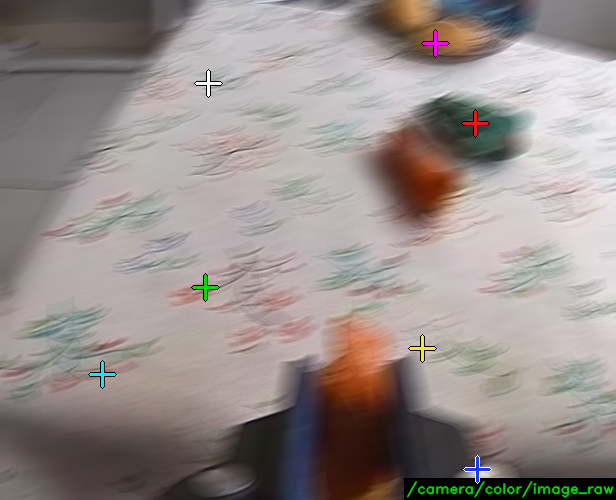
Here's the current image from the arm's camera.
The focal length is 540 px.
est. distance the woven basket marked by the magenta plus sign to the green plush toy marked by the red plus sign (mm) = 166
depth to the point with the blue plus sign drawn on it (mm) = 78
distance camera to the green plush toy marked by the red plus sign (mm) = 324
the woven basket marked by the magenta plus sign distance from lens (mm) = 452
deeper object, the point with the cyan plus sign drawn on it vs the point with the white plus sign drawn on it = point with the white plus sign drawn on it
